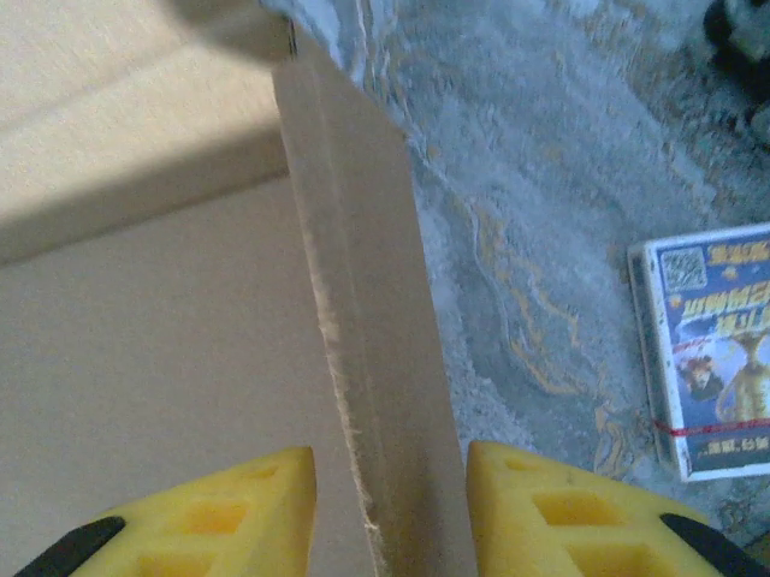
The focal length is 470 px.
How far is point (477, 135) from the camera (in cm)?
19.4
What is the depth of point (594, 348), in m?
0.189
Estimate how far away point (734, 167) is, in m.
0.183
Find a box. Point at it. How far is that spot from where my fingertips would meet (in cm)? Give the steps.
Where the fingertips would meet: pixel (391, 466), depth ≈ 9.3 cm
Box: pixel (702, 285), depth ≈ 16.7 cm
Forward = object depth - fingertip depth = 16.7 - 9.3 = 7.4 cm
Right of the fingertips ≈ 11.2 cm
Down from the fingertips ≈ -3.7 cm
Straight-line distance = √(forward² + right² + down²) = √(7.4² + 11.2² + (-3.7)²) = 13.9 cm
